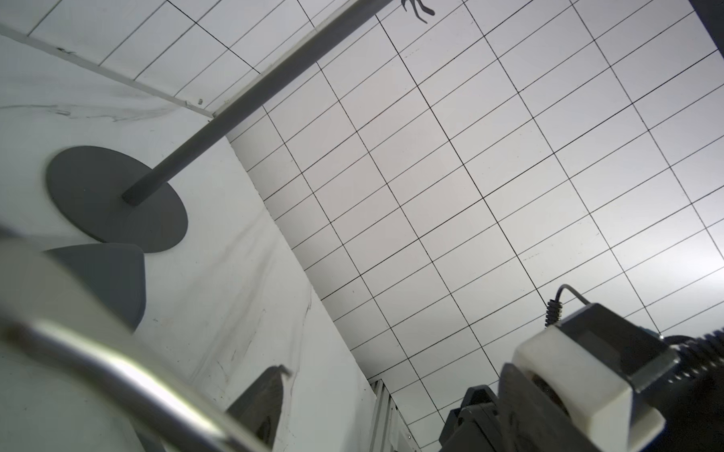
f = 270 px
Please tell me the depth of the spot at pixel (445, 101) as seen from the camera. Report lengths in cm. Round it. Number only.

59

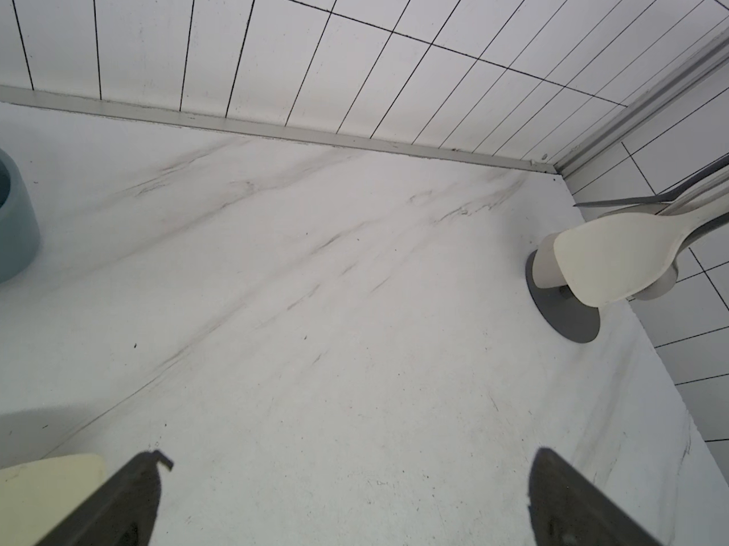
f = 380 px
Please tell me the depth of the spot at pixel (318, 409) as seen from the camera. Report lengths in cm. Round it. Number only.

34

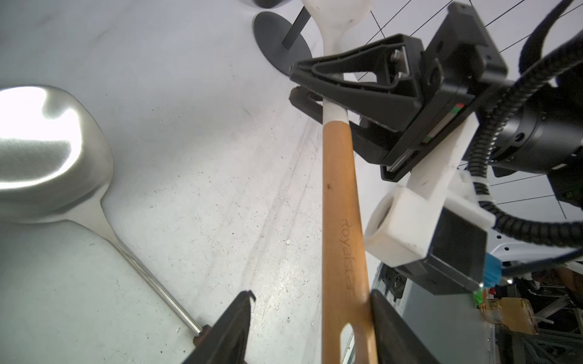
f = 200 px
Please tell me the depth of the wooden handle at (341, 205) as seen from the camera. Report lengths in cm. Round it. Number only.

10

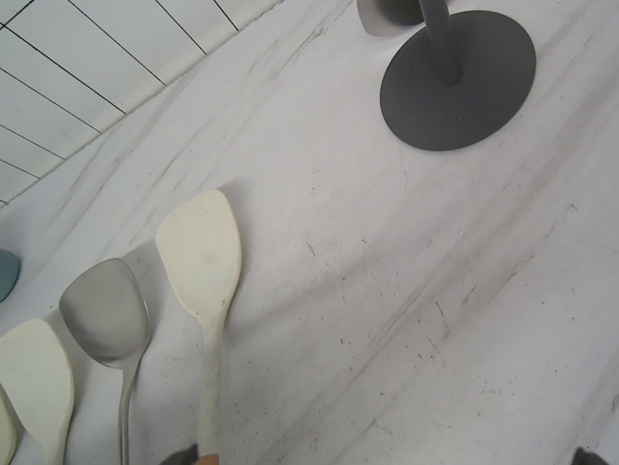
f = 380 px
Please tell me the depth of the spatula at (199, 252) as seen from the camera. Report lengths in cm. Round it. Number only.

41

